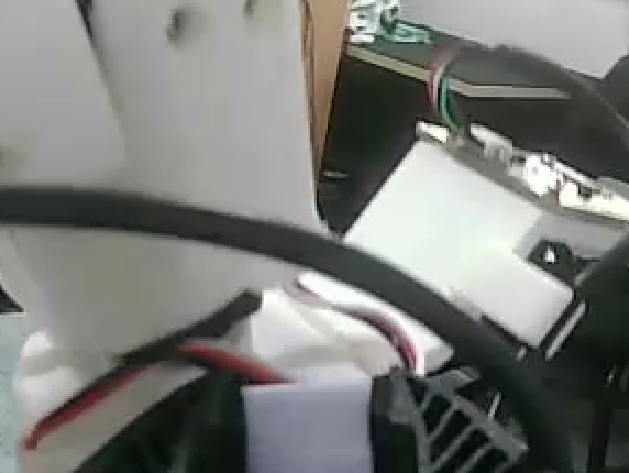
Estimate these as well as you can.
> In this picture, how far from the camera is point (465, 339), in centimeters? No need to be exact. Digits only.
11
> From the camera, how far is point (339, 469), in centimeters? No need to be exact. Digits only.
12
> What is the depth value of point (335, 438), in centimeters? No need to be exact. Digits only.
12
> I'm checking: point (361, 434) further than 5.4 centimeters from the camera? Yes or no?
yes
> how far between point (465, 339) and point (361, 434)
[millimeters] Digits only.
19
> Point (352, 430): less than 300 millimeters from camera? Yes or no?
yes
